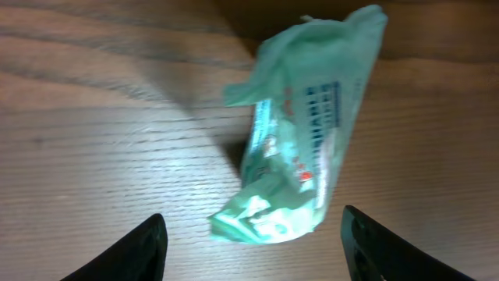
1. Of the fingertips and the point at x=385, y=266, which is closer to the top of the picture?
The fingertips.
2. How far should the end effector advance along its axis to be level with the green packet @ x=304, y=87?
1.6 cm.
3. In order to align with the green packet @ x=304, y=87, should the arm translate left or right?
Right.
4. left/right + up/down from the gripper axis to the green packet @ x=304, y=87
Right by 2.0 cm; up by 5.1 cm.
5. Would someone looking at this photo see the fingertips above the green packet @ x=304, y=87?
No.
